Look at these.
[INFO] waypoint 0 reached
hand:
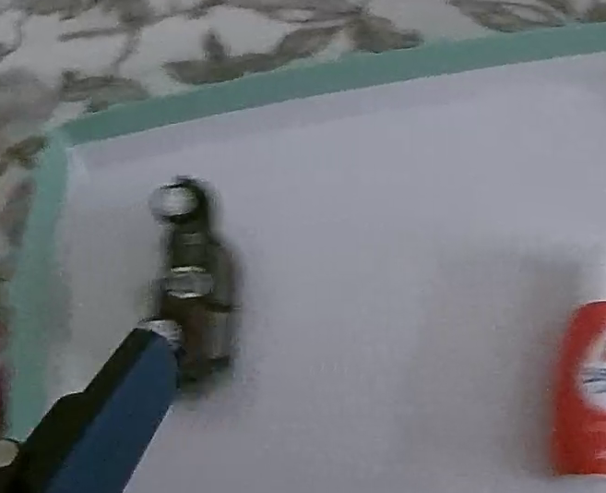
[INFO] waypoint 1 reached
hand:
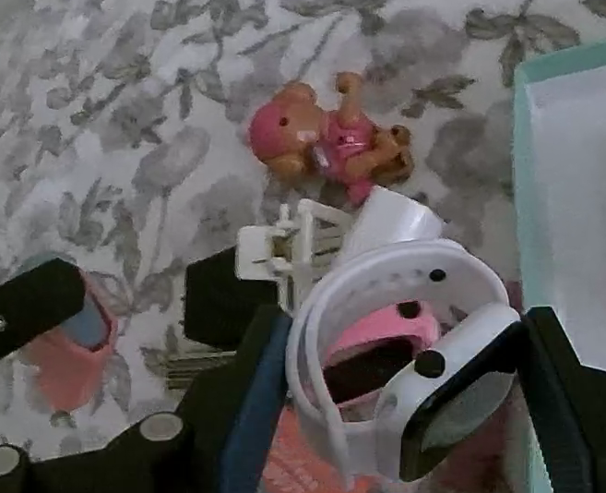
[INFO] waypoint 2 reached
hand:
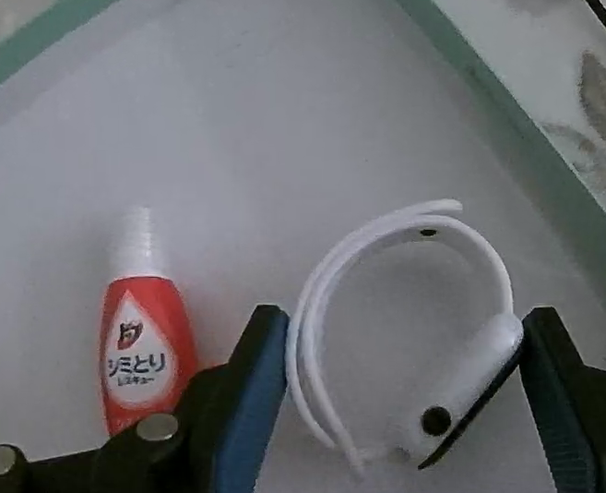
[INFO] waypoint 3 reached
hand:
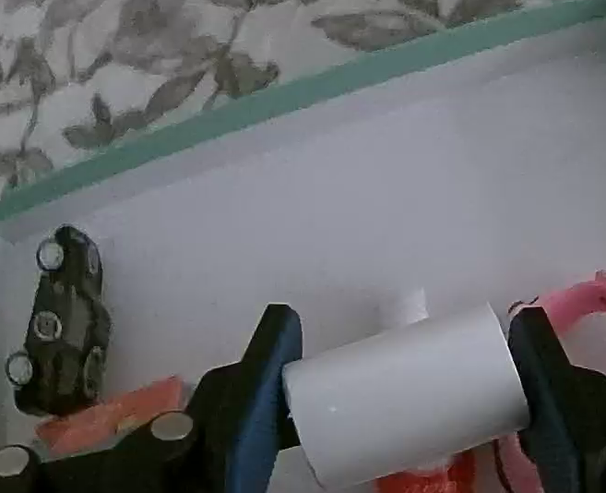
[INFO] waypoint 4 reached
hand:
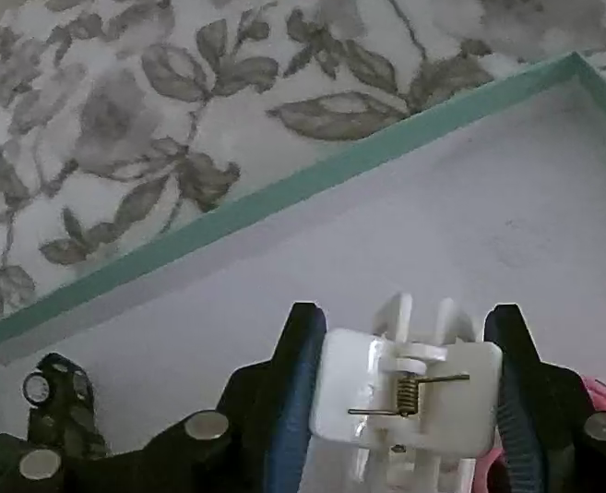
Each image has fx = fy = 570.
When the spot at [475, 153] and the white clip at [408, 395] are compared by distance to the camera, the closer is the white clip at [408, 395].
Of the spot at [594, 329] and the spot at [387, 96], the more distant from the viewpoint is the spot at [387, 96].
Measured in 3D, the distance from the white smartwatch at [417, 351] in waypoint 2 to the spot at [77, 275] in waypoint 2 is 0.109 meters.
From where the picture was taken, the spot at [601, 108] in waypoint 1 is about 0.204 meters away.
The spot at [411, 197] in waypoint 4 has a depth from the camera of 0.198 meters.
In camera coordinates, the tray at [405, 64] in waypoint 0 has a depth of 0.197 meters.
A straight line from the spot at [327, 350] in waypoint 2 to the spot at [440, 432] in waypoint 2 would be 0.047 meters long.
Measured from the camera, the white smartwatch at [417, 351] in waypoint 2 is 0.143 meters away.
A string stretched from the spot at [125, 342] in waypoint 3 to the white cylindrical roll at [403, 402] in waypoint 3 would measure 0.143 meters.
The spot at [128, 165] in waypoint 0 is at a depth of 0.230 meters.
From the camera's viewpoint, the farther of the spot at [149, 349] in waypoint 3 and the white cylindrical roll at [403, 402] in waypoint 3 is the spot at [149, 349] in waypoint 3.
